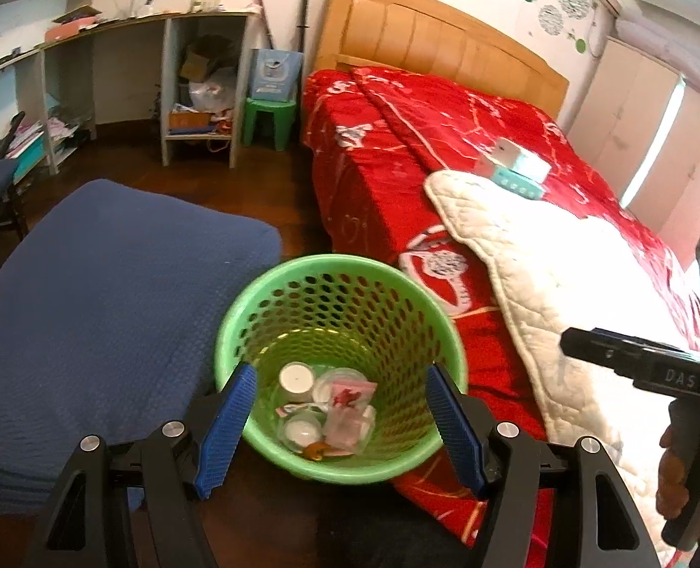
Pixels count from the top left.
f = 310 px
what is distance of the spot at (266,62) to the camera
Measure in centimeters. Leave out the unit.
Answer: 122.8
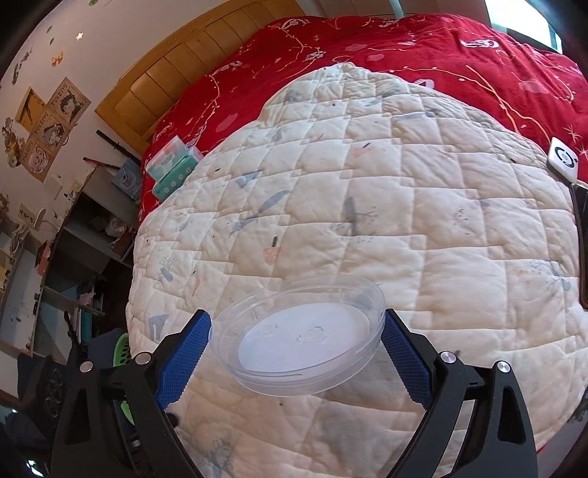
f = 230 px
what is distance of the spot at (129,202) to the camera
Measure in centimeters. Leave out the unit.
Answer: 142.1
